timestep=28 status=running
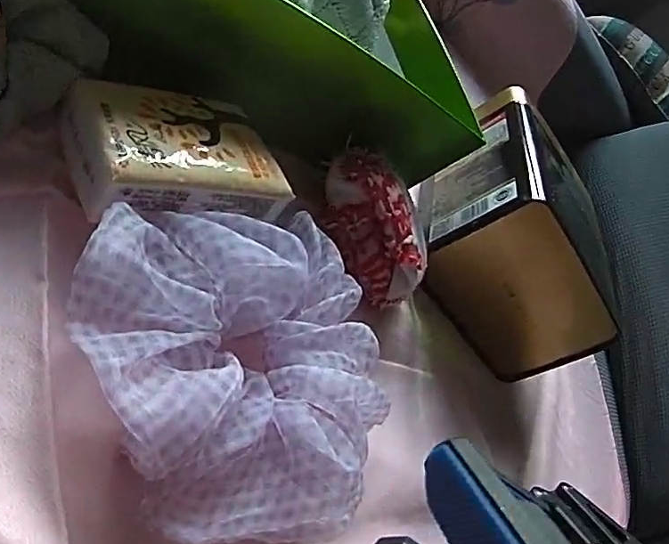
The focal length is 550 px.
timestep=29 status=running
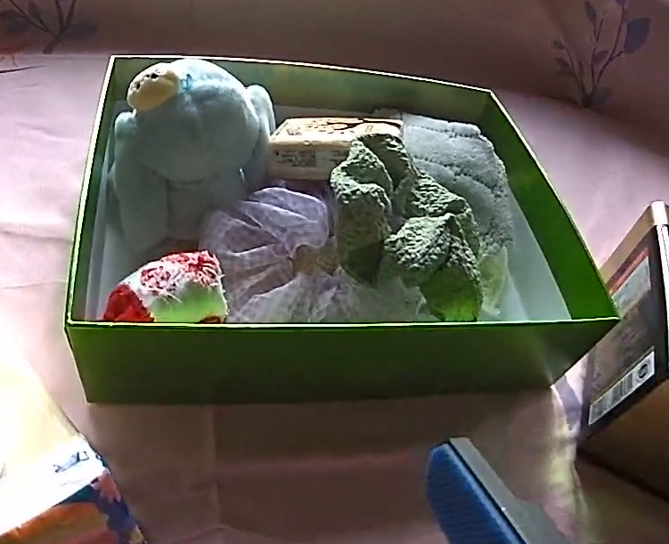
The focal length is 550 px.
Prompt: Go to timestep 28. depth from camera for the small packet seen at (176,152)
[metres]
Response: 0.162 metres

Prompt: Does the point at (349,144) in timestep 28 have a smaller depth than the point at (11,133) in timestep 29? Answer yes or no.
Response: yes

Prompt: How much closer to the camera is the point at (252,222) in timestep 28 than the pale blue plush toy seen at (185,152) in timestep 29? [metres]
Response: 0.097 metres

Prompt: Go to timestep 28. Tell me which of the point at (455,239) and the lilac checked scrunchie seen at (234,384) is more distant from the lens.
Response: the point at (455,239)

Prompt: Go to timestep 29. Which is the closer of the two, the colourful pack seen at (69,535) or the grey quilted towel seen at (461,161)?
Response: the colourful pack

